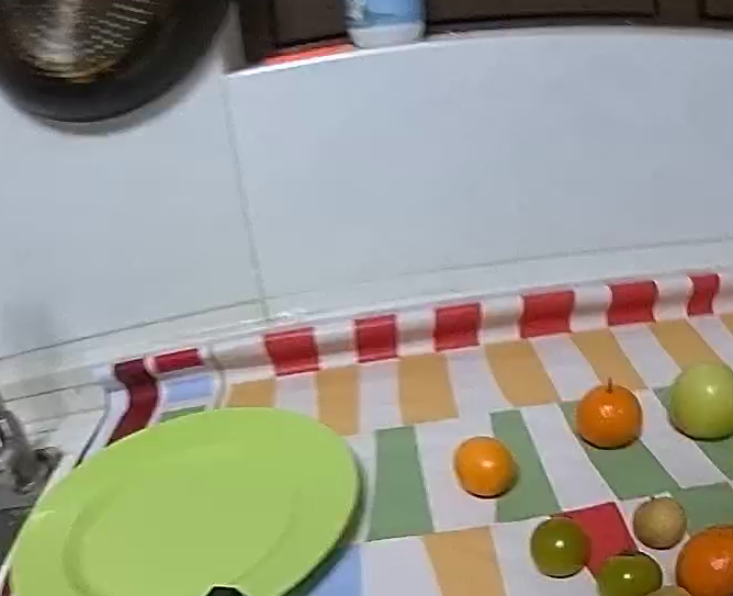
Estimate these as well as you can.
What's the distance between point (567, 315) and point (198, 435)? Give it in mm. 306
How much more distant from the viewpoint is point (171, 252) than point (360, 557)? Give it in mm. 213
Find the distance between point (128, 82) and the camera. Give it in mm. 469
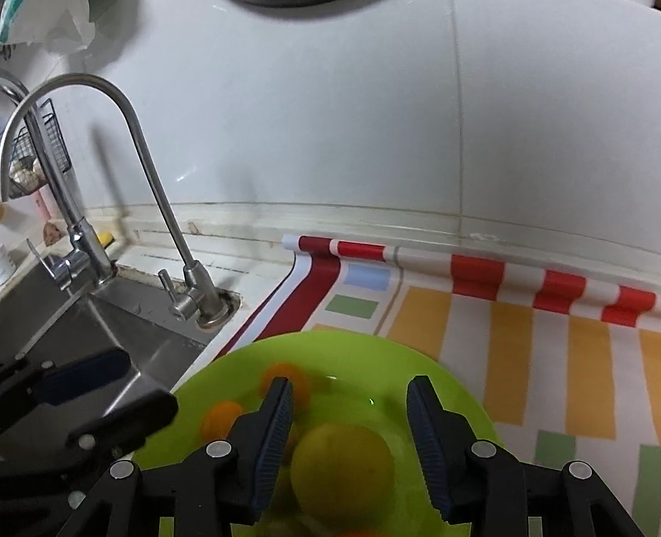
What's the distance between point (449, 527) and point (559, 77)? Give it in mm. 267
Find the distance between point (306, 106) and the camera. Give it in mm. 254
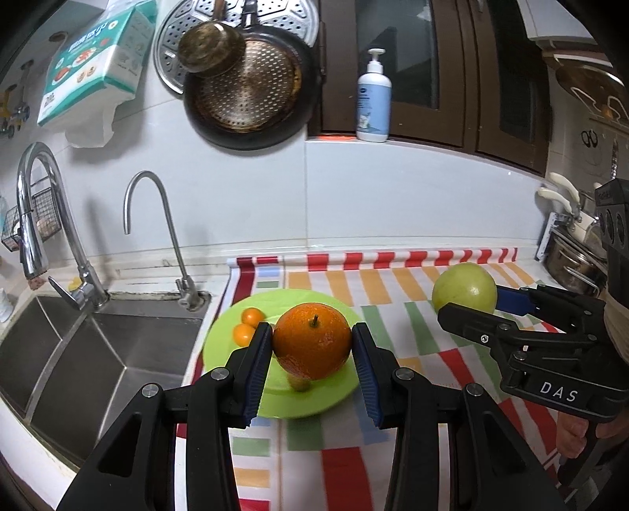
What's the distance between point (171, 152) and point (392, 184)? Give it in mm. 416
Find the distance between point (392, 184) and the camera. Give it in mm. 417
